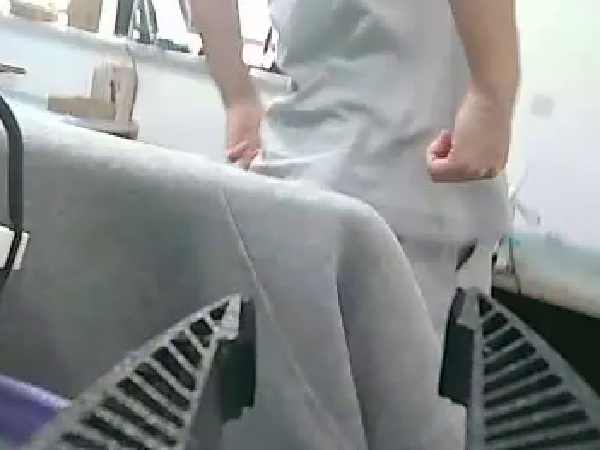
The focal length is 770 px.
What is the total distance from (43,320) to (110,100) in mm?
1921

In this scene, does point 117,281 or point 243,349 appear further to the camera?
point 117,281

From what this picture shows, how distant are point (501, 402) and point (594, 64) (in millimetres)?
1965

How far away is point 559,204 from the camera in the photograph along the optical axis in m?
1.937

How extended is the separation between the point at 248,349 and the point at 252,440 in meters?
0.391

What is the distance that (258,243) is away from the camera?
52.6cm

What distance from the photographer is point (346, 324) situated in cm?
50.4

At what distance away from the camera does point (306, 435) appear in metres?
0.498

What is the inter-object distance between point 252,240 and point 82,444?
0.428m

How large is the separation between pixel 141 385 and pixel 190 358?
0.040ft

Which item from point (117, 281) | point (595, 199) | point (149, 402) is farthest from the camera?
point (595, 199)

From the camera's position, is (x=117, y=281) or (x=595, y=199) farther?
(x=595, y=199)

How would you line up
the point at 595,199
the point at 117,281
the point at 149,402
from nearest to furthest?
1. the point at 149,402
2. the point at 117,281
3. the point at 595,199

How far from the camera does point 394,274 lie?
1.647 ft

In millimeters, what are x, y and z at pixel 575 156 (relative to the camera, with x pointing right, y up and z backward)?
(697, 173, -1911)

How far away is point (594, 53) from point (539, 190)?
1.213 feet

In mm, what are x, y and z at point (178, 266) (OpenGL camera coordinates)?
(-85, -29, -548)

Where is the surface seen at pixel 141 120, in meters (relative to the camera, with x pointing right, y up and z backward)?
(-0.509, 0.336, -2.497)

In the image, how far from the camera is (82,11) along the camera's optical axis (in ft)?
8.438

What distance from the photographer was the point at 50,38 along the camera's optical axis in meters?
2.614

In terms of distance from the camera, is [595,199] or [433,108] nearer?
[433,108]

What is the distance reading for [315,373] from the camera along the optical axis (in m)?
0.501

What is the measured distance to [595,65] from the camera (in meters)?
1.881
